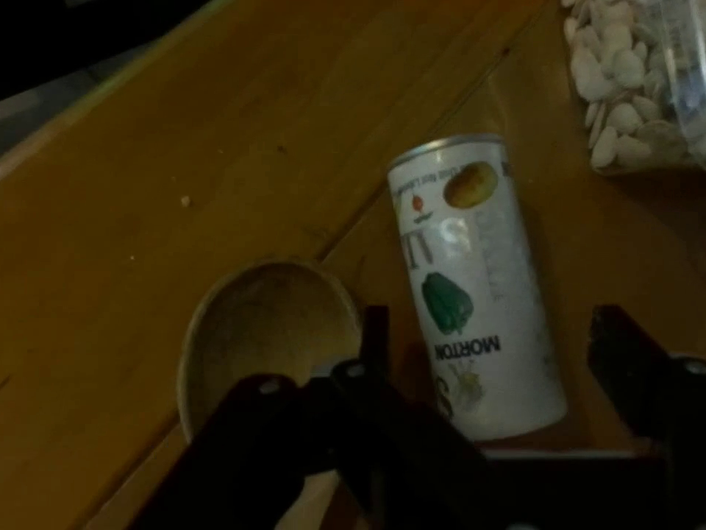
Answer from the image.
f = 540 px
measured depth of the white bottle at [481, 294]: 6.1 in
measured depth of the surface at [117, 255]: 6.2 in
measured depth of the surface at [581, 361]: 8.1 in
measured depth of the surface at [428, 322]: 6.4 in
measured depth of the surface at [207, 180]: 6.7 in
